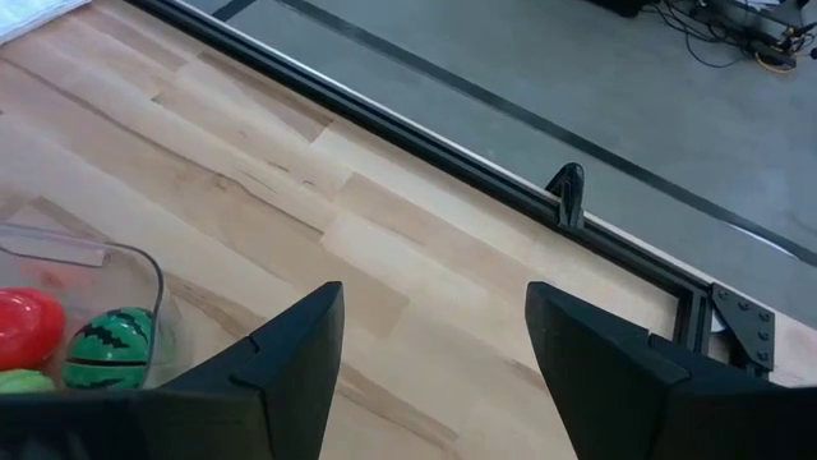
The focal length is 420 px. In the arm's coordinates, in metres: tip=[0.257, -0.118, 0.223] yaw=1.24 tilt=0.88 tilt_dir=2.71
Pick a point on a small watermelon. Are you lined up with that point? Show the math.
Small watermelon: at (109, 346)
Spot straight below the gripper: (382, 406)
Offset right in the picture ~ -0.171 m
Offset up in the picture ~ 0.022 m
Picture right, in the arm's axes = (cos(yaw), sin(yaw)) = (cos(1.24), sin(1.24)) = (0.325, 0.946)
Picture up, in the arm's axes = (-sin(yaw), cos(yaw)) = (-0.946, 0.325)
Move = offset right * picture right + offset up * picture up = -0.171 * (0.325, 0.946) + 0.022 * (-0.946, 0.325) = (-0.076, -0.155) m
Goal = tip + move = (0.257, -0.118) + (-0.076, -0.155) = (0.181, -0.273) m
Length of the move = sqrt((-0.076)**2 + (-0.155)**2) = 0.173 m
Lined up (within 0.02 m)? 0.173 >= 0.02, so no
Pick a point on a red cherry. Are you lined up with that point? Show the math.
Red cherry: at (32, 313)
Spot straight below the gripper: (382, 406)
Offset right in the picture ~ -0.237 m
Offset up in the picture ~ 0.046 m
Picture right, in the arm's axes = (cos(yaw), sin(yaw)) = (cos(1.24), sin(1.24)) = (0.325, 0.946)
Picture up, in the arm's axes = (-sin(yaw), cos(yaw)) = (-0.946, 0.325)
Move = offset right * picture right + offset up * picture up = -0.237 * (0.325, 0.946) + 0.046 * (-0.946, 0.325) = (-0.121, -0.209) m
Goal = tip + move = (0.257, -0.118) + (-0.121, -0.209) = (0.136, -0.327) m
Length of the move = sqrt((-0.121)**2 + (-0.209)**2) = 0.241 m
Lined up (within 0.02 m)? 0.241 >= 0.02, so no
